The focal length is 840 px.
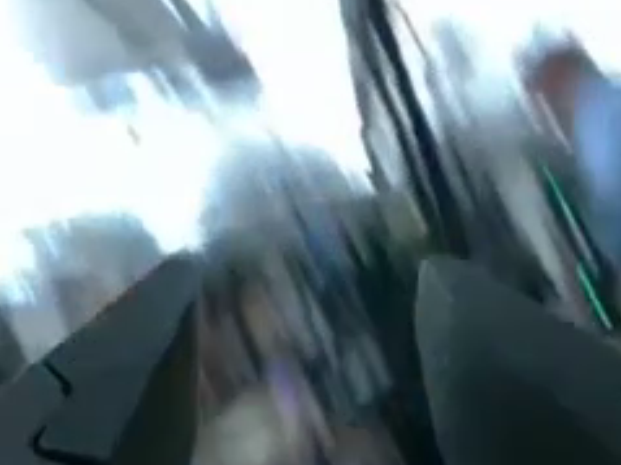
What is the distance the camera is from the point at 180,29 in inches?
70.33

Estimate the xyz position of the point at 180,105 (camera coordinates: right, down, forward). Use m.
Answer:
(-0.284, -0.277, 1.793)

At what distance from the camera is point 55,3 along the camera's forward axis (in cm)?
181.3

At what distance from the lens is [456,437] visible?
9.6 cm

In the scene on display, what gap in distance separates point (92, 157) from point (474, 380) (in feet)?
5.945

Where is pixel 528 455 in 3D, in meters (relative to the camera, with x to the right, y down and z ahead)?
(0.019, 0.020, 0.079)

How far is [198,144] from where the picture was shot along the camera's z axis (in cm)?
178.8

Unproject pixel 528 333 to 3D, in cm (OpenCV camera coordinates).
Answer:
(2.1, 1.0, 8.5)

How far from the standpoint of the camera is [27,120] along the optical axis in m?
1.827

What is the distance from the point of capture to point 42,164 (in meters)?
1.829

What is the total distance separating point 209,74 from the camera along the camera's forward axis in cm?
177.8

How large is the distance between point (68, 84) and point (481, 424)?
1.852 m

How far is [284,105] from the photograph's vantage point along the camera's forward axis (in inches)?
68.62

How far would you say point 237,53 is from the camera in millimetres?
1762
